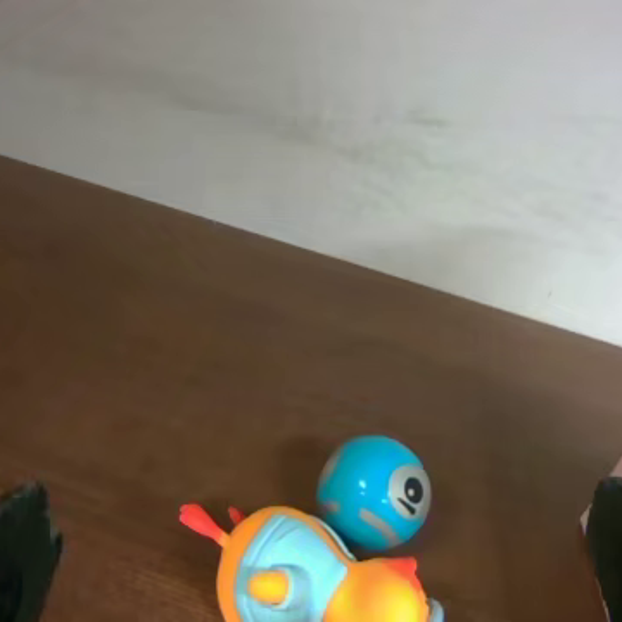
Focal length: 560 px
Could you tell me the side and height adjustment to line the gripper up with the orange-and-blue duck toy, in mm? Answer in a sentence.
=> In the wrist camera view, aligning the jaws with the orange-and-blue duck toy takes a move of 13 mm left and 119 mm down.
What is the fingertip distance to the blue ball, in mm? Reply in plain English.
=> Straight-line range from the fingertips to the blue ball: 184 mm.
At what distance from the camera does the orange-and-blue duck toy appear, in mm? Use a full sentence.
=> The distance from the camera to the orange-and-blue duck toy comes out to 220 mm.
